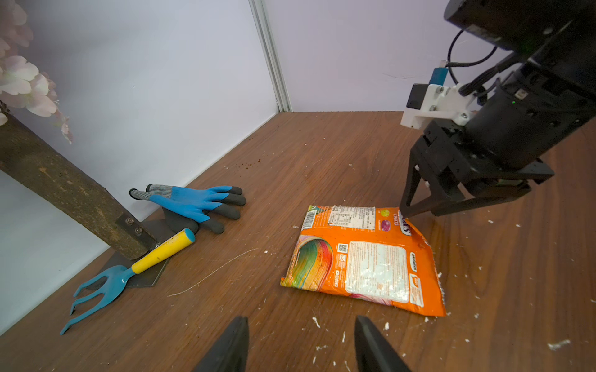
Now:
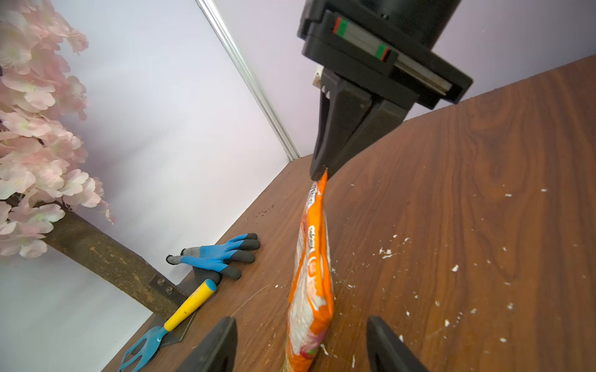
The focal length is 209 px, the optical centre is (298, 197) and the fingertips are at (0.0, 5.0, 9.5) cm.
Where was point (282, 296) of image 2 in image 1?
[272, 263]
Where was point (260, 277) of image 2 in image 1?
[246, 237]
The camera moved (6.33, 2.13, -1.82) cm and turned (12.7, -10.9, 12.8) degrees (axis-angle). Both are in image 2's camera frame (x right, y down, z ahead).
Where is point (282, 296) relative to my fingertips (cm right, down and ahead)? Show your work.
Same point in image 1: (272, 263)
Lens distortion: small
Corrected for the turn = (272, 263) rotated by (-12.7, 10.9, -12.8) degrees = (334, 319)
Shift in x = 334 − 282 = 52 px
Pixels from centre = 334 − 298 = 36 px
Depth = (focal length × move right − pixels from centre × move ahead) / shift = (209 × 6.33 − 36 × (-1.82)) / 52 = (1322.97 − (-65.52)) / 52 = 1388.49 / 52 = 26.7 cm
Right of the camera ≈ -2.0 cm
Down from the camera ≈ 11.8 cm
Offset = (right, down, depth) − fingertips = (-2.0, 11.8, 26.7) − (0.0, 5.0, 9.5) = (-2.0, 6.8, 17.2) cm
Between the fingers? no
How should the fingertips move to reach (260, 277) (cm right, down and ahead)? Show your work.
Same point in image 1: (246, 237)
Lens distortion: small
Corrected for the turn = (246, 237) rotated by (-12.7, 10.9, -12.8) degrees = (300, 293)
Shift in x = 300 − 260 = 40 px
Pixels from centre = 300 − 298 = 2 px
Depth = (focal length × move right − pixels from centre × move ahead) / shift = (209 × 6.33 − 2 × (-1.82)) / 40 = (1322.97 − (-3.64)) / 40 = 1326.61 / 40 = 33.2 cm
Right of the camera ≈ -6.0 cm
Down from the camera ≈ 11.9 cm
Offset = (right, down, depth) − fingertips = (-6.0, 11.9, 33.2) − (0.0, 5.0, 9.5) = (-6.0, 6.9, 23.7) cm
Between the fingers? no
